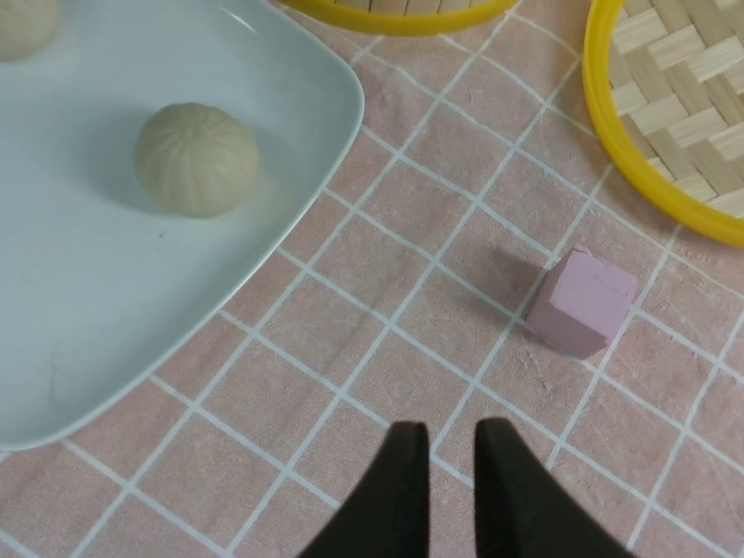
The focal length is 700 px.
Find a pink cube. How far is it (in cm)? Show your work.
Pixel: (579, 312)
Opposite edges: (557, 348), (606, 263)
Apparent size = √((606 − 557)² + (348 − 263)²) = 98 px
Real size ≈ 4.7 cm
Depth = focal length × real size / apparent size = 700 × 4.7 / 98 = 33.6 cm
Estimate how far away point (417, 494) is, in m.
0.092
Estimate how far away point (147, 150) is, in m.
0.297
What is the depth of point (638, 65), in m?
0.403
